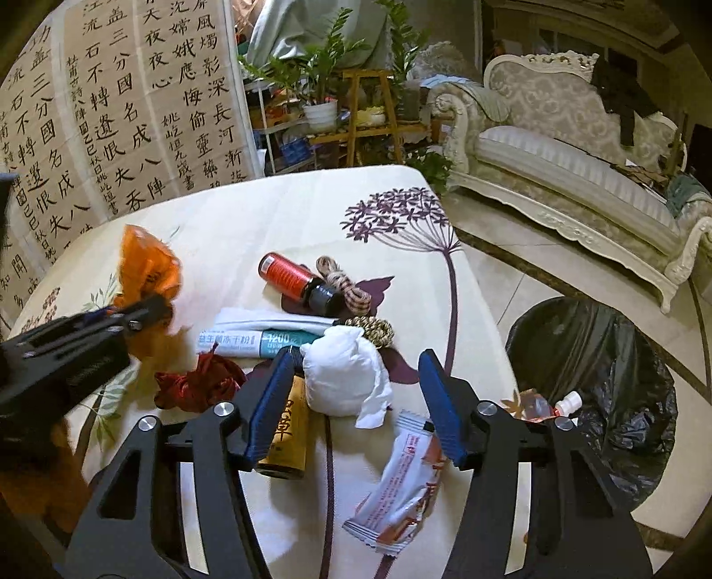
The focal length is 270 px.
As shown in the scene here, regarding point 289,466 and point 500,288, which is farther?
point 500,288

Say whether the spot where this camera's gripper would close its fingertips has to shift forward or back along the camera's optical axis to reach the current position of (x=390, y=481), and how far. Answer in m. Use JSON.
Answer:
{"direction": "back", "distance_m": 0.031}

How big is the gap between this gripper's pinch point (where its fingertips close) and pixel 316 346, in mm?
23

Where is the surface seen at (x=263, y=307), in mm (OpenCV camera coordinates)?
(-69, 15, 194)

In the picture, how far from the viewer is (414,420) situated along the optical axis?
12.0 cm

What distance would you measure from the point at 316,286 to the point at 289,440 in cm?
10.0

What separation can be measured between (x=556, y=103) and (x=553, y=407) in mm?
1941

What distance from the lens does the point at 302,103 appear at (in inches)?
45.27

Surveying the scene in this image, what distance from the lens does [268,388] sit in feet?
0.29

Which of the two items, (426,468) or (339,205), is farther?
(339,205)

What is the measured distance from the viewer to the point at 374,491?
96mm

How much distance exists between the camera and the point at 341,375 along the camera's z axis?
11.7cm

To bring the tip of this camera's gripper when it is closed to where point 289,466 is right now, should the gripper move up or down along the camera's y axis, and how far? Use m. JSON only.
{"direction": "down", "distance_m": 0.040}

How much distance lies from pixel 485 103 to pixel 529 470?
66.55 inches

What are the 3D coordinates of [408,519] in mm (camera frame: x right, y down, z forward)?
(23, 102, 87)

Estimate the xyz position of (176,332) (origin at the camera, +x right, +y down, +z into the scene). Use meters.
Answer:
(-0.141, 0.035, 0.180)

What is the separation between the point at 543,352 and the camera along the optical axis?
0.28m

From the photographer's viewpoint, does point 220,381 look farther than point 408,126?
No

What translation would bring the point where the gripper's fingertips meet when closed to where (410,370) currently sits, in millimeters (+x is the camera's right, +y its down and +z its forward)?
(29, 11, 20)

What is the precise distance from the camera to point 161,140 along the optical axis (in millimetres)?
648

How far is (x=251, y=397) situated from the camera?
8.2cm

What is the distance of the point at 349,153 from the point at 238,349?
3.689 ft

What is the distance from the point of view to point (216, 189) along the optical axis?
1.228ft

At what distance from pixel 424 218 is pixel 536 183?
51.04 inches

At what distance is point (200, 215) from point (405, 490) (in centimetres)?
37.0

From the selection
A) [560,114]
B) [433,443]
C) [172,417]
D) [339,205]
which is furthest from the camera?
[560,114]

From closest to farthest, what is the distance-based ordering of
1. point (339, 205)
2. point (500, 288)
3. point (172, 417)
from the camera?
point (172, 417), point (339, 205), point (500, 288)
